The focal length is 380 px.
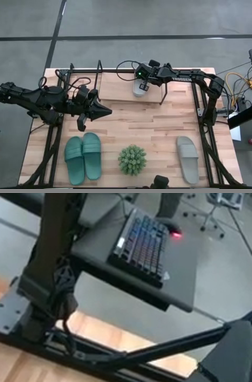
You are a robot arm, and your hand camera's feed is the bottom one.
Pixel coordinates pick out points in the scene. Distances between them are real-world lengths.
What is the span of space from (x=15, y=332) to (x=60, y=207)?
0.277m

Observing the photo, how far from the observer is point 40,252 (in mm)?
633

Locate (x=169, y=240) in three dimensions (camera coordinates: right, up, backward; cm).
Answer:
(15.3, 16.4, -132.8)

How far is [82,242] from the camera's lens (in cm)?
102.6

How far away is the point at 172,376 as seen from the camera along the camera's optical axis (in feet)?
2.671

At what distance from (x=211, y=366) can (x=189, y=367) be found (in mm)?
837

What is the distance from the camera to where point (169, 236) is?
1363 millimetres

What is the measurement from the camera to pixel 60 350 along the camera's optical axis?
0.744 metres

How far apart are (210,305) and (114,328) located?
237.4cm

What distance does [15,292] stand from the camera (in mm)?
809

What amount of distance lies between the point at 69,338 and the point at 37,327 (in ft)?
0.208

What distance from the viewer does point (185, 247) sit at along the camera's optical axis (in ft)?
4.440

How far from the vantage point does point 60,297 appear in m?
0.685

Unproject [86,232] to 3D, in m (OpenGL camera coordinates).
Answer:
(-0.102, 0.151, -1.083)

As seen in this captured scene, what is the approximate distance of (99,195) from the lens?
1.161 meters

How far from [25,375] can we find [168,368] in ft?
0.988

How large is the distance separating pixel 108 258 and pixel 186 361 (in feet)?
1.093

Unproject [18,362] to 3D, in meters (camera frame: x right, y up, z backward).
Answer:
(-0.174, -0.125, -0.706)
